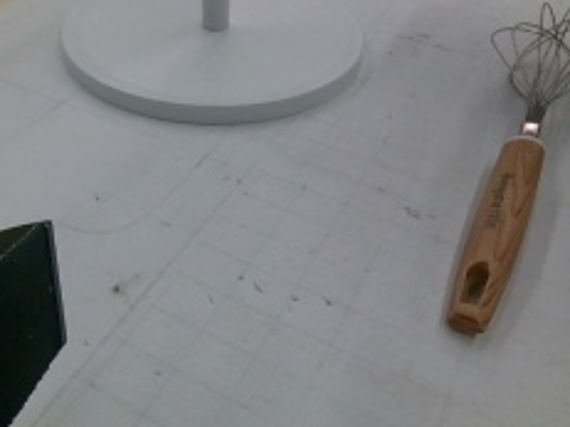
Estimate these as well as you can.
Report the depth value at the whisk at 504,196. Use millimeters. 256
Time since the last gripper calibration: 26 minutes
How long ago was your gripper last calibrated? My gripper was last calibrated 26 minutes ago.
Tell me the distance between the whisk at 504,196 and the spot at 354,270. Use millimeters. 81
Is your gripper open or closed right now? Can't tell from this view.
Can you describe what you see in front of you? I see a pale, scuffed surface marked with a faint grid of lines. A whisk with a wooden handle lies on the right, and a round white base with an upright post stands at the top. A dark, angular object pokes in at the left edge.
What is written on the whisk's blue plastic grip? The grip is brown wood, not blue plastic.
